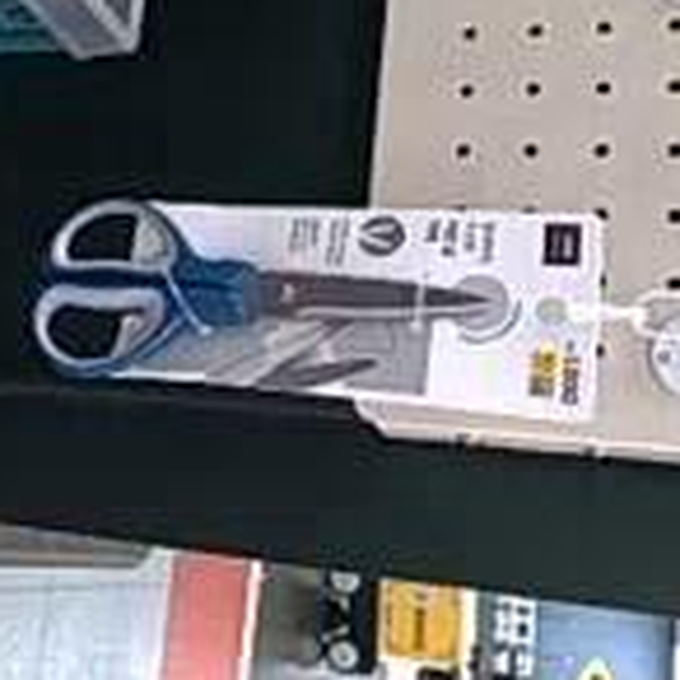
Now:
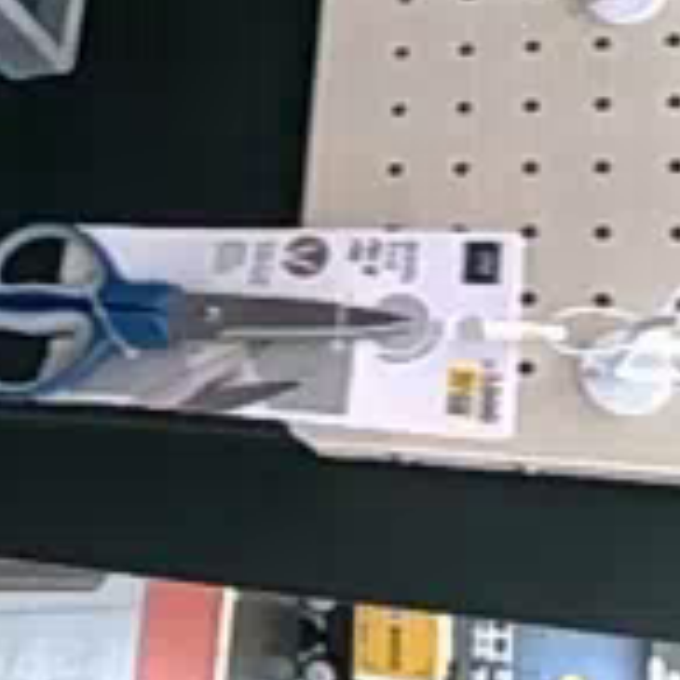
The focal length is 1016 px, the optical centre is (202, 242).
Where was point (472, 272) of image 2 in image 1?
[552, 254]
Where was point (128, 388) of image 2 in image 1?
[201, 366]
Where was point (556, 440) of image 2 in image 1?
[631, 423]
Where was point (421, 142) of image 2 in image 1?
[490, 123]
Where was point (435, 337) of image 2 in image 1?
[514, 319]
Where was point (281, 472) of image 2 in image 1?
[344, 453]
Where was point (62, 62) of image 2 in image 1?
[128, 42]
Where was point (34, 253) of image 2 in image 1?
[105, 230]
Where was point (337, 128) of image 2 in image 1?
[404, 109]
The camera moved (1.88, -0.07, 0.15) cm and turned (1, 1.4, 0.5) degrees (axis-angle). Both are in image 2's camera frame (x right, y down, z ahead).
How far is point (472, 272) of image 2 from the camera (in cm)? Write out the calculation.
Match in image 1: (552, 254)
Lens distortion: small
Without the rotation = (552, 254) rotated by (-1, -1.4, -0.5) degrees = (525, 269)
Disparity in x = 525 - 472 = 53 px
Pixels from centre = 525 - 202 = 323 px
Depth = (focal length * move right - pixels from centre * move ahead) / disparity = (1016 * 1.88 - 323 * 0.15) / 53 = (1910.08 - 48.45) / 53 = 1861.63 / 53 = 35.1 cm
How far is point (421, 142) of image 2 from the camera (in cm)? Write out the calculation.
Match in image 1: (490, 123)
Lens distortion: small
Without the rotation = (490, 123) rotated by (-1, -1.4, -0.5) degrees = (462, 139)
Disparity in x = 462 - 421 = 41 px
Pixels from centre = 462 - 202 = 260 px
Depth = (focal length * move right - pixels from centre * move ahead) / disparity = (1016 * 1.88 - 260 * 0.15) / 41 = (1910.08 - 39) / 41 = 1871.08 / 41 = 45.6 cm
